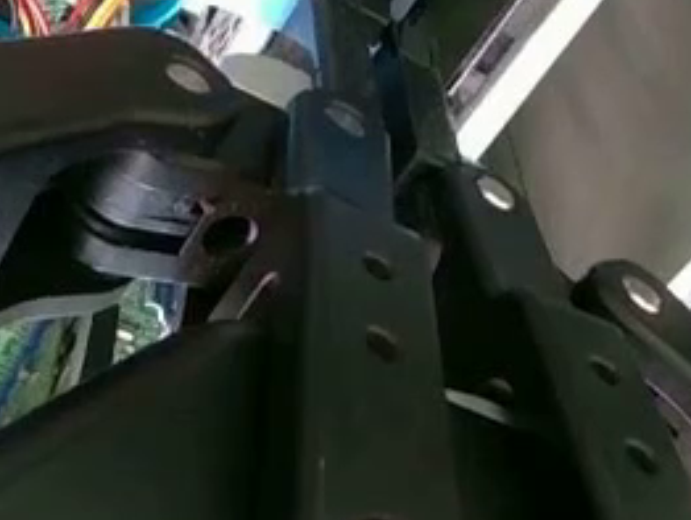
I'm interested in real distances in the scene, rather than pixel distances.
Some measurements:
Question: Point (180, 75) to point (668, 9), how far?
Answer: 17.3 cm

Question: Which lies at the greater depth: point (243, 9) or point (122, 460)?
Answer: point (243, 9)

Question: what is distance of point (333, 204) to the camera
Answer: 10.3 cm

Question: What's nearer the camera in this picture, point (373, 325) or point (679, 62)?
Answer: point (373, 325)

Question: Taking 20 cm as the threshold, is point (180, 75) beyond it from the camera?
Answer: no

